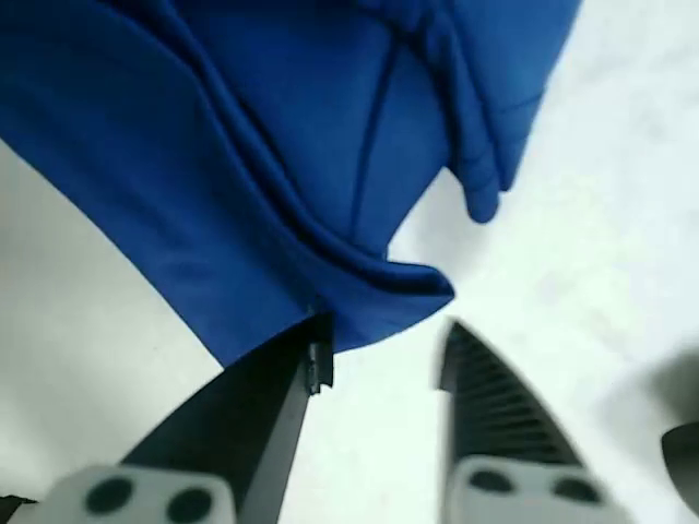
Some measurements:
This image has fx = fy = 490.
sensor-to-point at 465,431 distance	0.09 m
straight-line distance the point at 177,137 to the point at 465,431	0.09 m
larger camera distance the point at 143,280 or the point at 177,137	The point at 143,280
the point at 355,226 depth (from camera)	0.12 m
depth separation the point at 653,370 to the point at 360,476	0.05 m
